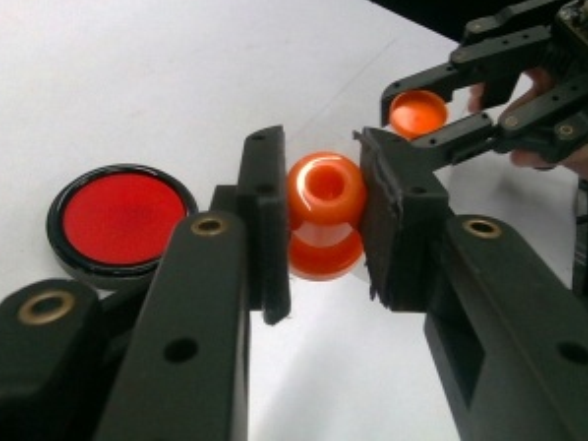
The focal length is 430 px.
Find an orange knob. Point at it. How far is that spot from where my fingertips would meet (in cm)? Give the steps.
Where the fingertips would meet: pixel (311, 186), depth ≈ 10.8 cm
Orange knob: pixel (325, 188), depth ≈ 10.4 cm
Ahead = object depth - fingertip depth = 10.4 - 10.8 = -0.4 cm
Right of the fingertips ≈ 0.3 cm
Down from the fingertips ≈ 0.0 cm
Total distance = √(ahead² + right² + down²) = √((-0.4)² + 0.3² + 0.0²) = 0.5 cm
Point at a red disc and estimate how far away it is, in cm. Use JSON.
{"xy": [126, 209], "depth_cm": 20.7}
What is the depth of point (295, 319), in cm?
20.5
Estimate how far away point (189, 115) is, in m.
0.28
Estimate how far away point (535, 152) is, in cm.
19.9
